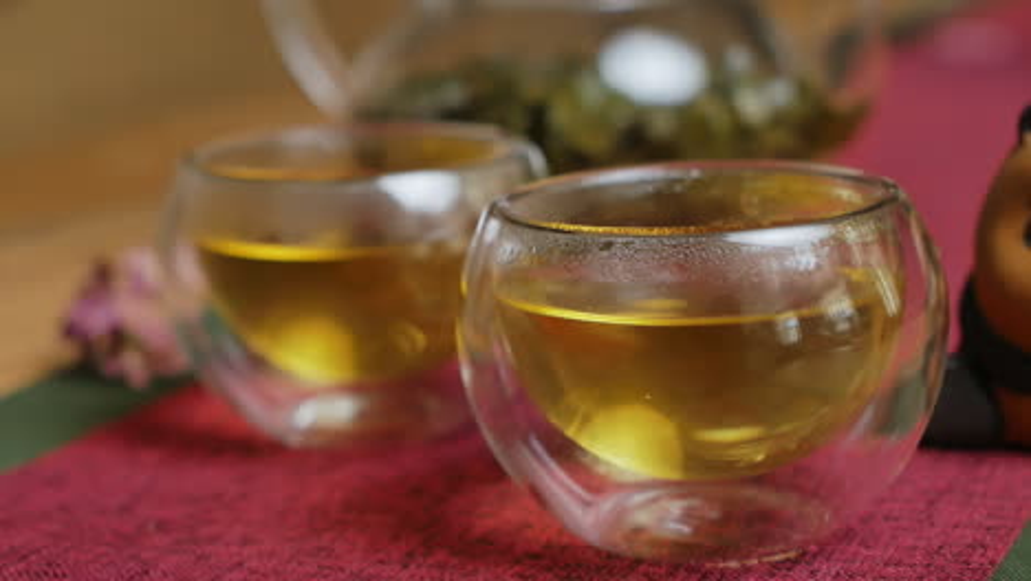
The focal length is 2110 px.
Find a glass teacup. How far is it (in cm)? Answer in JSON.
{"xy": [703, 353], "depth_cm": 28.7}
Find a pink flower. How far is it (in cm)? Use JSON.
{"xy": [126, 320], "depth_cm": 41.4}
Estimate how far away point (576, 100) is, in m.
0.462
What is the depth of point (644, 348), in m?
0.289
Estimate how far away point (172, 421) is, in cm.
38.2
